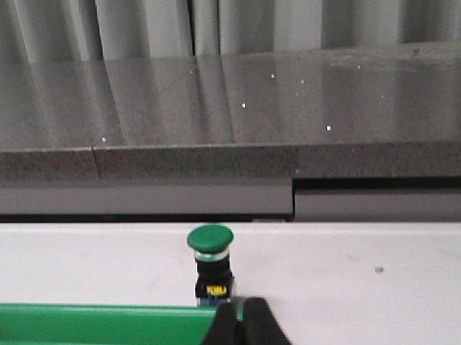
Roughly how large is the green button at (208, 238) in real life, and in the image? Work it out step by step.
Actual size ≈ 3.7 cm
Edge pixels: (188, 238), (232, 238)
Apparent size = 232 − 188 = 44 px
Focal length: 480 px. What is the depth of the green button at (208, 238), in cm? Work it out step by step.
Depth = focal length × actual size ÷ apparent size = 480 × 3.7 ÷ 44 = 40.4 cm
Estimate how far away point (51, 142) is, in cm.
57.7
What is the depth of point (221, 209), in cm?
57.9
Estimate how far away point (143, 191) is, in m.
0.578
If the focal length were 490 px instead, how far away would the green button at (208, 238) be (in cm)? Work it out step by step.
Depth = focal length × actual size ÷ apparent size = 490 × 3.7 ÷ 44 = 41.2 cm
